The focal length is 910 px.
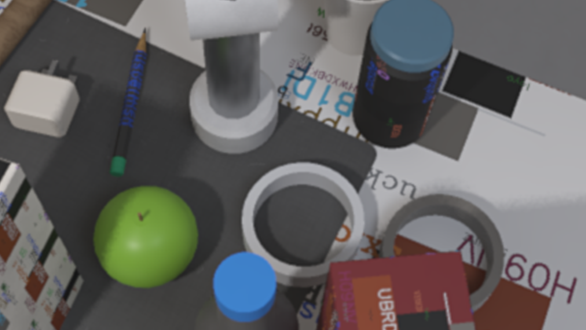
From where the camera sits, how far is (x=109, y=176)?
719mm

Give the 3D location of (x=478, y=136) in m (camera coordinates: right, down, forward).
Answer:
(0.153, -0.023, 0.745)

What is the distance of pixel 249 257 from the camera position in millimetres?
452

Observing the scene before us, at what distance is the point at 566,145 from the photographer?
2.441ft

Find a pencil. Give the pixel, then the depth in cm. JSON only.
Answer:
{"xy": [128, 109], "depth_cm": 73.3}

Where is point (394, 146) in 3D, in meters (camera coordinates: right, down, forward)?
(0.081, -0.015, 0.725)

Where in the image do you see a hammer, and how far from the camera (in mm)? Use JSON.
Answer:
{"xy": [14, 21], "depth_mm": 748}

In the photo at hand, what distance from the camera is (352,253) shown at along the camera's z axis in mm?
673

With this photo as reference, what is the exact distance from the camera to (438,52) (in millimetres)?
616

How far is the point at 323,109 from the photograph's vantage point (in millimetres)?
751

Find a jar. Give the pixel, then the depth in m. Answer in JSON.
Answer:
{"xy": [402, 70], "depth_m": 0.627}

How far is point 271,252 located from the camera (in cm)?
69.7

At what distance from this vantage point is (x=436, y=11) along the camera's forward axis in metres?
0.630
